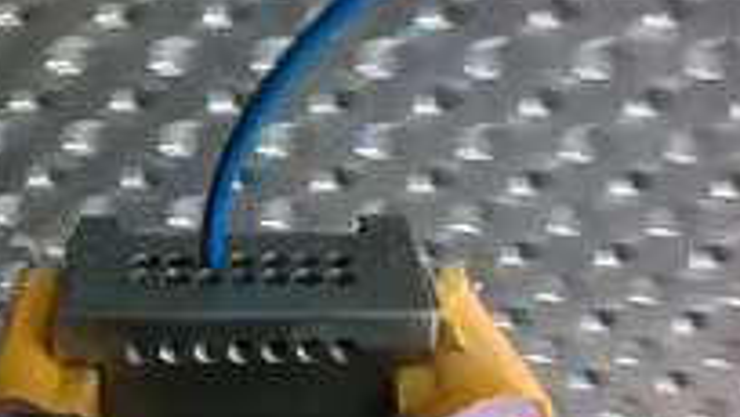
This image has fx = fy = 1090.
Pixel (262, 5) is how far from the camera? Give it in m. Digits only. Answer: 0.199
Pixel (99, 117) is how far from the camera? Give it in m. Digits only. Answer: 0.214
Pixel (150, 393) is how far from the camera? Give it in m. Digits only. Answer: 0.131
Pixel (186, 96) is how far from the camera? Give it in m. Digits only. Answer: 0.212
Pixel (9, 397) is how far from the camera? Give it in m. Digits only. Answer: 0.121
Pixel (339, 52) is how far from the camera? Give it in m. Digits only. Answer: 0.207
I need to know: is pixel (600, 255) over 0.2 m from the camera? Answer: yes
